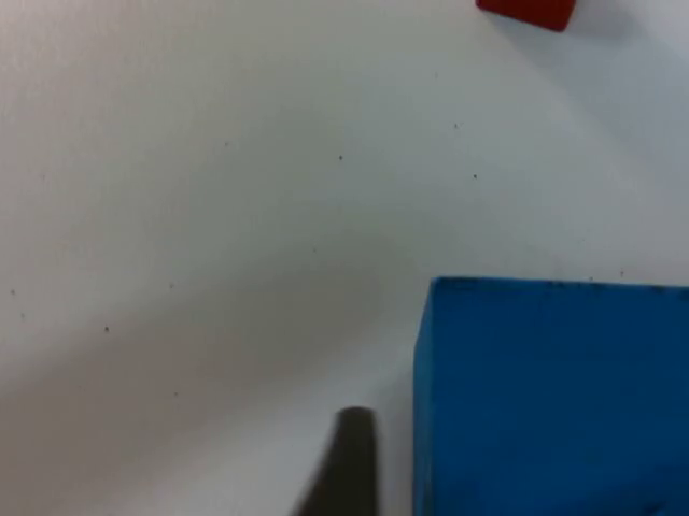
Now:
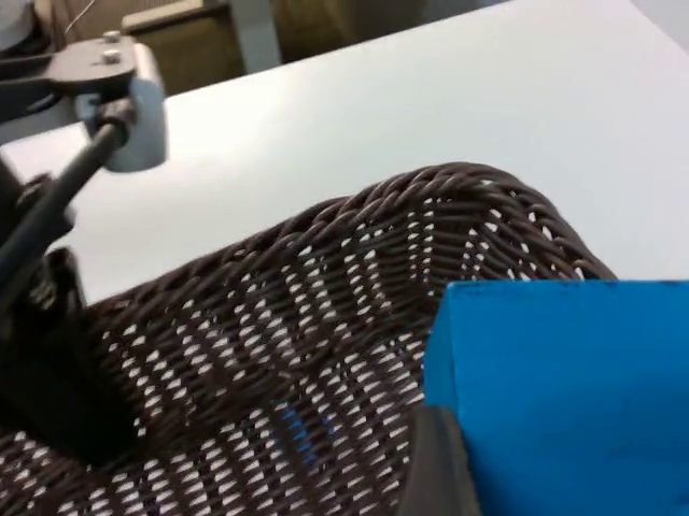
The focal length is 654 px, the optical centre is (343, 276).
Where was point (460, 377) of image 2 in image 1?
moved
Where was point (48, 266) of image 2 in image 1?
out of view
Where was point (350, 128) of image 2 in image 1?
out of view
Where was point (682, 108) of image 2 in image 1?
out of view
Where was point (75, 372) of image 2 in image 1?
out of view
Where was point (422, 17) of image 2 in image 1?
out of view
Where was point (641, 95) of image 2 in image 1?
out of view
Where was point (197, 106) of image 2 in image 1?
out of view
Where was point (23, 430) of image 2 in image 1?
out of view
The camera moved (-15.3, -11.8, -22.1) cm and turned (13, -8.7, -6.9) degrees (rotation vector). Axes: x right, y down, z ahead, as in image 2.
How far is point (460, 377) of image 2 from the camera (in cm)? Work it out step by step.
Same point in image 1: it moved, so can't triangulate
Depth by eye ≈ 10.3 cm
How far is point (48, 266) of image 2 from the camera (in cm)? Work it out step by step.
Same point in image 1: out of view, so can't triangulate
Depth by eye ≈ 23.1 cm
